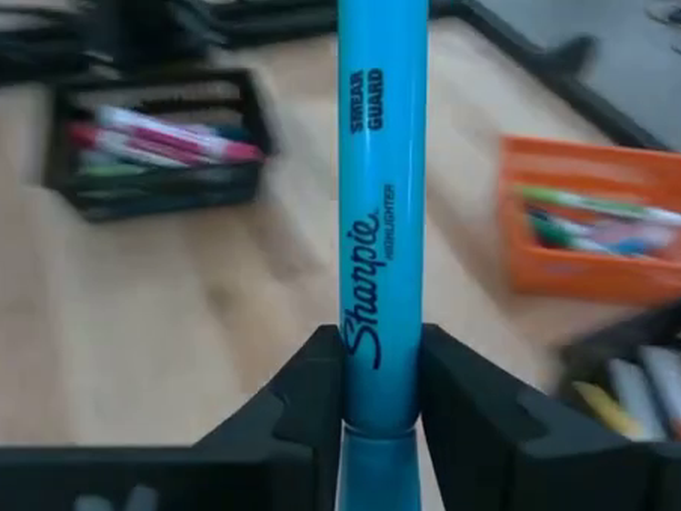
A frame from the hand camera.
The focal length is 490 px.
Tell me which of pixel 237,223 and the marker at pixel 378,195 sits nearer to the lens. Answer: The marker at pixel 378,195.
What's farther from the viewpoint: pixel 223,39 or pixel 288,370? Answer: Pixel 223,39.
Checking: how far is pixel 223,39 from the marker at pixel 378,195? Answer: Around 0.480 meters.
Pixel 400,418 nearer to the lens than pixel 522,94? Answer: Yes.
Which is nearer in depth, pixel 630,498 or pixel 255,14? Answer: Pixel 630,498.
